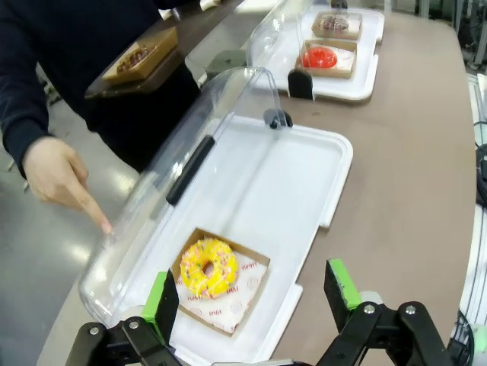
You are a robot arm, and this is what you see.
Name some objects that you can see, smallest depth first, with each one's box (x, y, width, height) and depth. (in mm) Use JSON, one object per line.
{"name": "clear plastic cover", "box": [80, 68, 207, 258], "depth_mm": 282}
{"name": "yellow donut", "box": [180, 239, 58, 59], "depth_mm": 391}
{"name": "white tray", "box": [107, 117, 245, 248], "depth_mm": 483}
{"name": "chocolate donut", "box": [320, 15, 29, 16], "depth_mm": 666}
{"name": "white tray", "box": [249, 5, 135, 96], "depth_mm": 675}

